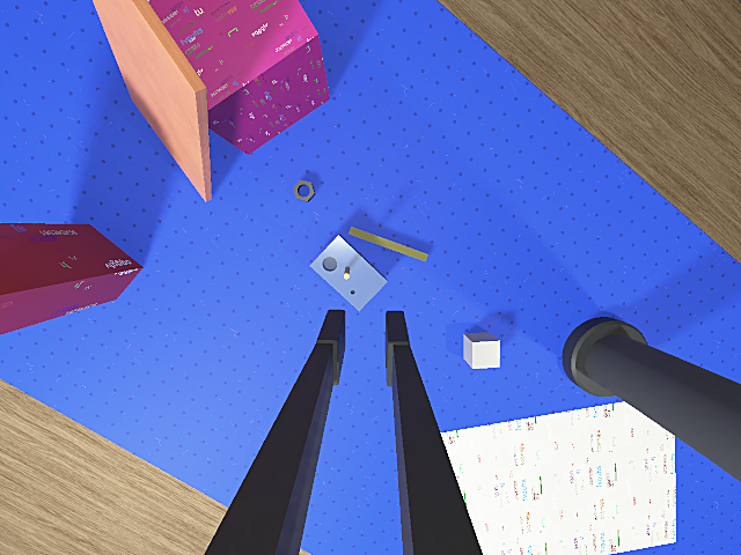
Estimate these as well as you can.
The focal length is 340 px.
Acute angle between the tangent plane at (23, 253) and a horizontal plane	90°
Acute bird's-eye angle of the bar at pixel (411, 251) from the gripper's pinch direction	19°
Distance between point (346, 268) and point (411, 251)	7.9 cm
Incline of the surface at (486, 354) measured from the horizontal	0°
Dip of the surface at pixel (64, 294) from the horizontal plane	90°
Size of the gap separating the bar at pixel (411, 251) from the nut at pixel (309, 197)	4.9 cm
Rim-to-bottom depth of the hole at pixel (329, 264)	1.4 cm
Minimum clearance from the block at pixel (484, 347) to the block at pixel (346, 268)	11.0 cm
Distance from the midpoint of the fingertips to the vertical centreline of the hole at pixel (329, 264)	2.9 cm
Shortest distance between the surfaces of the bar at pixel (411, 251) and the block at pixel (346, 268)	0.7 cm
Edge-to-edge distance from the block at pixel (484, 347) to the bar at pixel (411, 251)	9.6 cm
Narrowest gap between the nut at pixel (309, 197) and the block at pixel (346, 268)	4.6 cm
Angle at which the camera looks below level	81°
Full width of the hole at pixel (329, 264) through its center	1.4 cm
